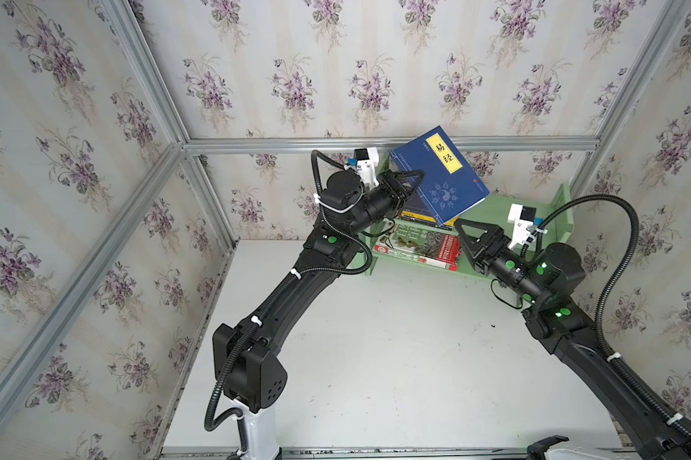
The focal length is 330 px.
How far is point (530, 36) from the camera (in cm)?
82.2
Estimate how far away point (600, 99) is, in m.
0.919
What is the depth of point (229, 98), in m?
0.931
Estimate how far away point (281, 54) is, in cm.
85.9
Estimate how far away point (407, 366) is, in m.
0.931
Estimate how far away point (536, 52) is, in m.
0.849
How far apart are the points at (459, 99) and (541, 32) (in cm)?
23.2
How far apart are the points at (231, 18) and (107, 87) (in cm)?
31.9
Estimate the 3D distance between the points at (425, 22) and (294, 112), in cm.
41.4
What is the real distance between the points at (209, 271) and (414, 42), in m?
0.917
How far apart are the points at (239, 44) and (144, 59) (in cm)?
22.0
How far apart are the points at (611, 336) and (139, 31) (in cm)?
143.8
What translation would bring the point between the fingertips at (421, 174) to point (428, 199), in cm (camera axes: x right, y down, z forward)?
1.4, 5.3, -1.3
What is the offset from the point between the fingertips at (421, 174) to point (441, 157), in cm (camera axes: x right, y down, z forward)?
4.4, -4.1, 1.2
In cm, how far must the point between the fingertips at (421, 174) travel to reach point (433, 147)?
7.1
